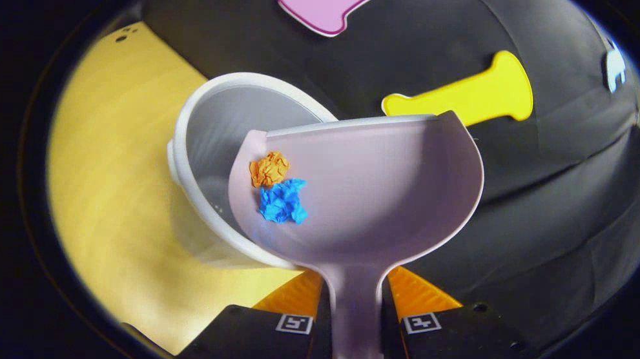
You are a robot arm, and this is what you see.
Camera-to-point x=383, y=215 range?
Somewhere near 5.9 inches.
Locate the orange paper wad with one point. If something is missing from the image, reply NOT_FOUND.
x=270, y=169
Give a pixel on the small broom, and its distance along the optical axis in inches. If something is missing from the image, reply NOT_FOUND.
NOT_FOUND
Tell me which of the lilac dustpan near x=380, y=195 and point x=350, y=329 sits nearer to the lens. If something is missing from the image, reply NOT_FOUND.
Point x=350, y=329 is the nearer one.
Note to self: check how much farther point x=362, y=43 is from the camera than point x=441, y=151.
Close to 6.2 inches.
